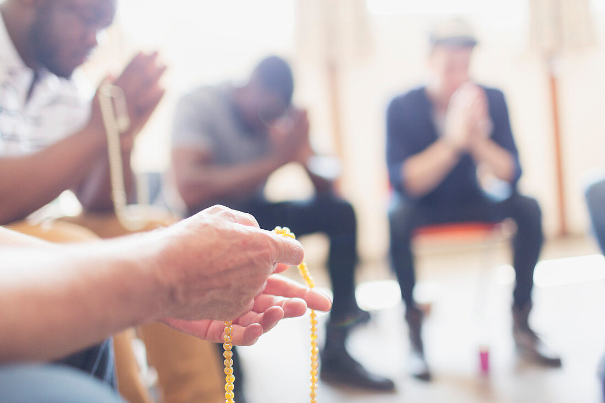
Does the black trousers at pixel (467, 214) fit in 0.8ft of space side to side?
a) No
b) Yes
a)
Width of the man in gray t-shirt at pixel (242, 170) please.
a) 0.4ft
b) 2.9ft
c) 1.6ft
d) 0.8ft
c)
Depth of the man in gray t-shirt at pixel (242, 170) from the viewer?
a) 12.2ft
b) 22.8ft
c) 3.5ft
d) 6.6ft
d)
